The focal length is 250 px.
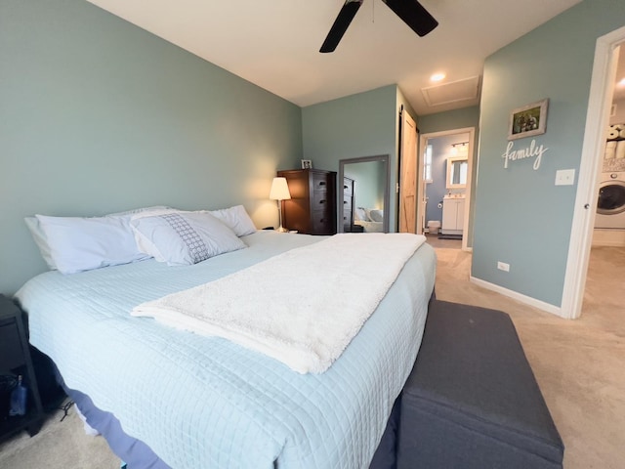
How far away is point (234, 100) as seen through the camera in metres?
2.85

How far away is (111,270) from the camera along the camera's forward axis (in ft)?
4.57

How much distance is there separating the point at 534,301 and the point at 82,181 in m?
3.82

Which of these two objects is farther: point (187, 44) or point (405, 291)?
point (187, 44)

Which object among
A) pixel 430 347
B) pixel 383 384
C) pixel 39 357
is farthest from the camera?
pixel 39 357

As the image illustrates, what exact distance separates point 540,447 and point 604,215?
577 centimetres

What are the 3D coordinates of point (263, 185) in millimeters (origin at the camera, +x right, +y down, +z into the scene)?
(-649, -649, 3301)

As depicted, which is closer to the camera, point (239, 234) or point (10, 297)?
point (10, 297)

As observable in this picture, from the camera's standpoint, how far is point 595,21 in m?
1.82

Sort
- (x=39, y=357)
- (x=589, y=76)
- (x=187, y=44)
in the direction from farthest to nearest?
(x=187, y=44)
(x=589, y=76)
(x=39, y=357)

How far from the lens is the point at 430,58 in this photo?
263 centimetres

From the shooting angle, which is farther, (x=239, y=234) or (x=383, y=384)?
(x=239, y=234)

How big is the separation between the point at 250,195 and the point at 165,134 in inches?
44.1

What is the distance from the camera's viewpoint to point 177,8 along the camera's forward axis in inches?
72.9

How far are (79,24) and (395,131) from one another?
10.2 ft

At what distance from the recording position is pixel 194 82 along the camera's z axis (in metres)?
2.44

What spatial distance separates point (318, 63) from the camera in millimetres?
2695

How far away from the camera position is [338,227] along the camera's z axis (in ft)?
12.6

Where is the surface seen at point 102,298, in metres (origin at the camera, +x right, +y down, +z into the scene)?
(-0.84, 0.26, 1.00)

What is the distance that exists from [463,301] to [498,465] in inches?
77.6

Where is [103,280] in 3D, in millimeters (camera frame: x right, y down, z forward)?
(-1016, 225, 1216)

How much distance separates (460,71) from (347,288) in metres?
3.35

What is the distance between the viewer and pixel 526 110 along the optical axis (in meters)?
2.28
